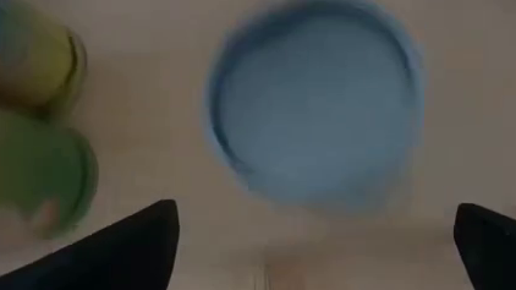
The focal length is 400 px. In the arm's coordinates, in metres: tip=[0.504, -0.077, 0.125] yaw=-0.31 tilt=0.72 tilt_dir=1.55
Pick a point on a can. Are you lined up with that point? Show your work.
Can: pixel (22, 54)
Where the gripper would land if lowered vertically: (363, 260)
Error right in the image ≈ -0.159 m
Error up in the image ≈ 0.098 m
Image right, in the arm's axes = (cos(yaw), sin(yaw)) = (cos(-0.31), sin(-0.31)) = (0.952, -0.305)
Image up, in the arm's axes = (-sin(yaw), cos(yaw)) = (0.305, 0.952)
Move = error right · image right + error up · image up = -0.159 · (0.952, -0.305) + 0.098 · (0.305, 0.952) = (-0.121, 0.142) m
Target = tip + move = (0.504, -0.077) + (-0.121, 0.142) = (0.383, 0.065) m
Length of the move = √((-0.121)² + 0.142²) = 0.187 m
Lined up (within 0.02 m)? 0.187 ≥ 0.02, so no
